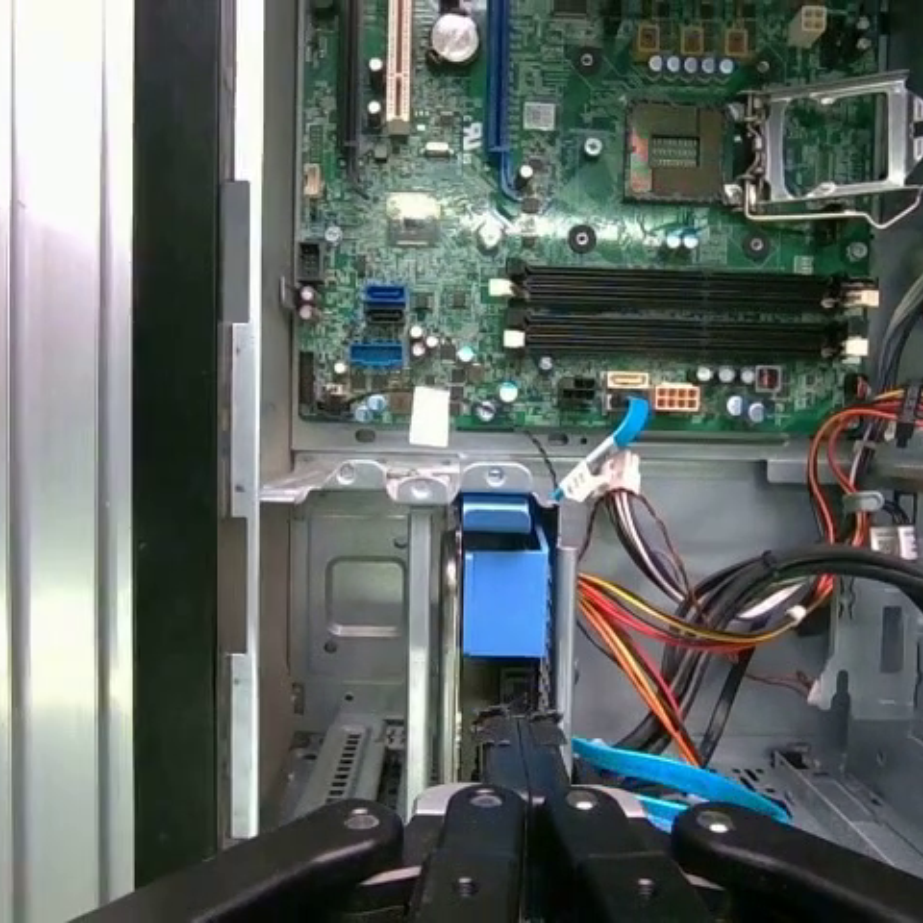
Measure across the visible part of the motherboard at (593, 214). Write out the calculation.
Physical span ≈ 23.6 cm
Edge pixels: (300, 210), (857, 218)
Span in pixels = √((857 − 300)² + (218 − 210)²) = 557 px
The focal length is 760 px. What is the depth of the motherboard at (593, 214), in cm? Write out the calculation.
Distance from the camera = focal length × physical span / span in pixels = 760 × 23.6 / 557 = 32.2 cm
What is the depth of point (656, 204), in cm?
32.2
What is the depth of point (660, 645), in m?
0.295
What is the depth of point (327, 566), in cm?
34.0
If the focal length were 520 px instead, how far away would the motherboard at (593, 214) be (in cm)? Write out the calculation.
Distance from the camera = focal length × physical span / span in pixels = 520 × 23.6 / 557 = 22.0 cm
